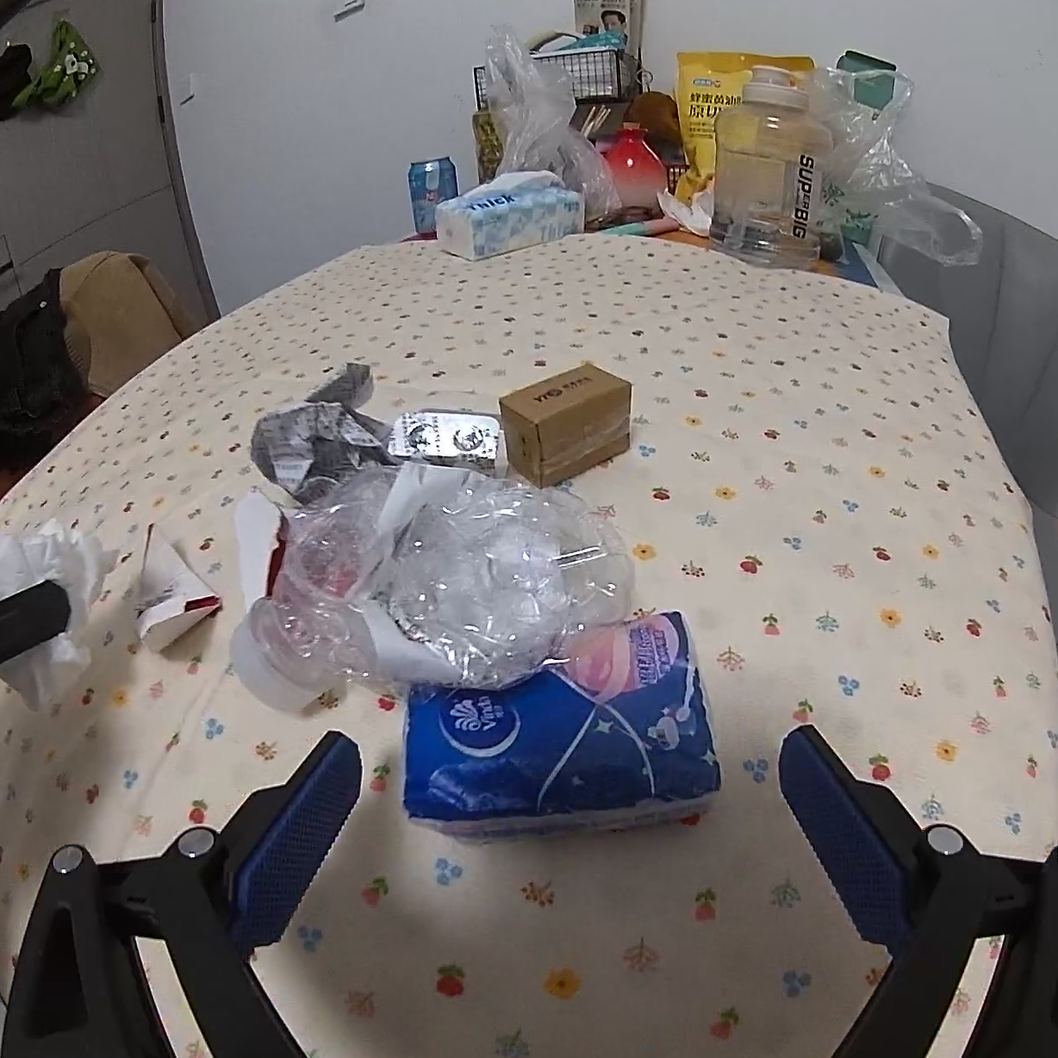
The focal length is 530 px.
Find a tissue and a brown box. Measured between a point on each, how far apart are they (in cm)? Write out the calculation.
Tissue: at (507, 213), depth: about 43.3 cm
Brown box: at (565, 423), depth: about 18.8 cm
Difference in the image plane: about 31.4 cm
Depth difference = 43.3 - 18.8 = 24.5 cm
Total distance = sqrt(difference in the image plane^2 + depth difference^2) = sqrt(31.4^2 + 24.5^2) = 39.8 cm
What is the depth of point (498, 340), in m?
0.304
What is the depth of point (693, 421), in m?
0.235
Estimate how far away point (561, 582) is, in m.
0.138
